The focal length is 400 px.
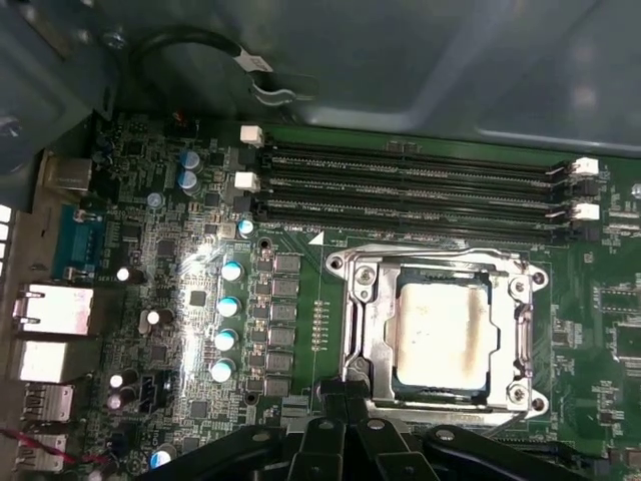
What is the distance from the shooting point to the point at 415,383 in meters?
0.167

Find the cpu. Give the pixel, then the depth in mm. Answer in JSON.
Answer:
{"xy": [441, 336], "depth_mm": 171}

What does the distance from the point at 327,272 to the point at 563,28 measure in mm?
121

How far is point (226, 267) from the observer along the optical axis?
168 mm

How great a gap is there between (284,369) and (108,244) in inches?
3.75

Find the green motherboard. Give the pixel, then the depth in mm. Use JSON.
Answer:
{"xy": [181, 302], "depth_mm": 174}

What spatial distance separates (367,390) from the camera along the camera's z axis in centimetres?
15.7

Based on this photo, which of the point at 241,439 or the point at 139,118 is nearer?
the point at 241,439

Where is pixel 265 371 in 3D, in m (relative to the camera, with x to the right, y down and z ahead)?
(-0.024, 0.054, 0.171)

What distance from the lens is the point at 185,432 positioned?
0.548ft

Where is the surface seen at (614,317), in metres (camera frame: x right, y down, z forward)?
(0.139, 0.034, 0.185)

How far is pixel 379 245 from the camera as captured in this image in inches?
7.12

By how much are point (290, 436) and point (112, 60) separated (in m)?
0.138

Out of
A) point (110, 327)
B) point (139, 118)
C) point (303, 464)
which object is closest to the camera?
point (303, 464)

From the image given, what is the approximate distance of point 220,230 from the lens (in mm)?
178

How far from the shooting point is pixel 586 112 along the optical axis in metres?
0.161

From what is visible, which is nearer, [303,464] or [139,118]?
[303,464]

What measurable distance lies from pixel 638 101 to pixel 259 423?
0.651ft

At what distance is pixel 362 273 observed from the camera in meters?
0.175
